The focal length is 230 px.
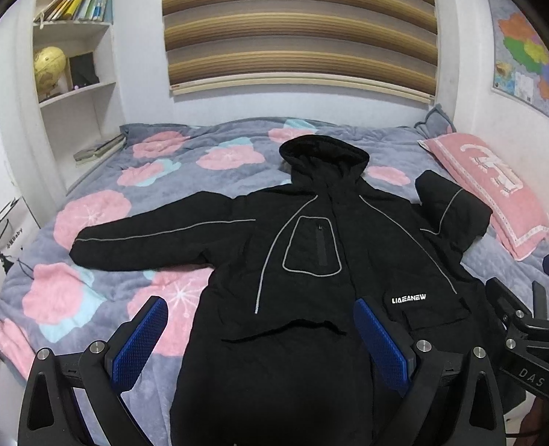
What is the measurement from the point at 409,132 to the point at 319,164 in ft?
2.228

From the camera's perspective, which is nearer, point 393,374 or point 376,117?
point 393,374

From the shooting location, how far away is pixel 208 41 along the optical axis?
0.727 meters

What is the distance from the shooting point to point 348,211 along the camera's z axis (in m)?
0.514

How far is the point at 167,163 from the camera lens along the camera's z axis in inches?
30.35

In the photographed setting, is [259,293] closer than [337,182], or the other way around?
[259,293]

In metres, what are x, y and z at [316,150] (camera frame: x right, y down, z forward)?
(0.133, -0.228, 0.683)

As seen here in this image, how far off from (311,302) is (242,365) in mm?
140

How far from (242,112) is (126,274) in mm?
897

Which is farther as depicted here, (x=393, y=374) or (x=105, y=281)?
(x=105, y=281)

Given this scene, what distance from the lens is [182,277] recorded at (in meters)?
0.370

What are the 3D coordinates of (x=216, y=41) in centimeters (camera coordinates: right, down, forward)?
(-23.7, -79.7, 73.4)

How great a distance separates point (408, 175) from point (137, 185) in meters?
0.931

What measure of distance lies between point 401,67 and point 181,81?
1061 millimetres

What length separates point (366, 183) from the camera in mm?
597

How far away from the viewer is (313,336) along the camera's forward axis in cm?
27.7

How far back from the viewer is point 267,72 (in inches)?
33.26

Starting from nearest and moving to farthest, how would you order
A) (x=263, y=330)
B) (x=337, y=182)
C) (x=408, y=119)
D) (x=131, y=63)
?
1. (x=263, y=330)
2. (x=337, y=182)
3. (x=131, y=63)
4. (x=408, y=119)

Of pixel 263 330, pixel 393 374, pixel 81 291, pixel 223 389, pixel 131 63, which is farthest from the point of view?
pixel 131 63

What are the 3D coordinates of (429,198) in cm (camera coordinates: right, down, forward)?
(37.6, -6.2, 45.2)

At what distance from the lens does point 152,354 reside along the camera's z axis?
0.814 feet

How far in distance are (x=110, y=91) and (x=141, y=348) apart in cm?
131.6

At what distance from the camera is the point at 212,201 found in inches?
19.89
